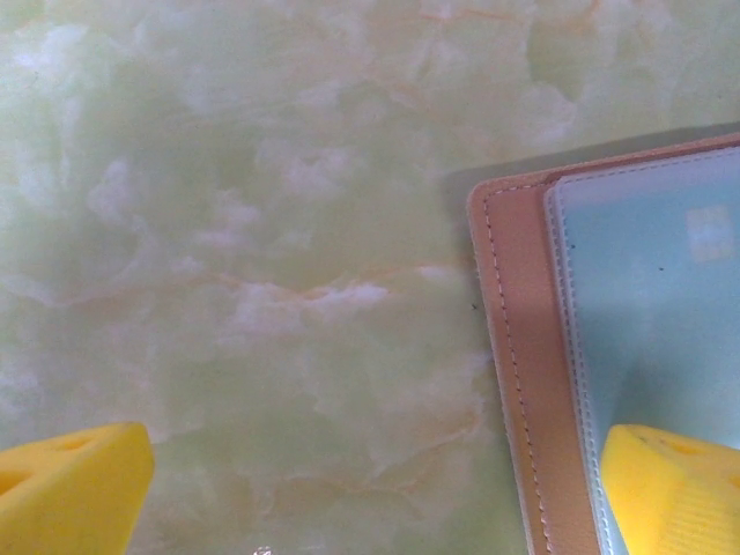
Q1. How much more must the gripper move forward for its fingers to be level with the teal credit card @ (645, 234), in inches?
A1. 0.9 inches

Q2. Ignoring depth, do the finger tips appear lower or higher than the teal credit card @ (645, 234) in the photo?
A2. lower

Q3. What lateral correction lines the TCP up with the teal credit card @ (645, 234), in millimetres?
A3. 58 millimetres right

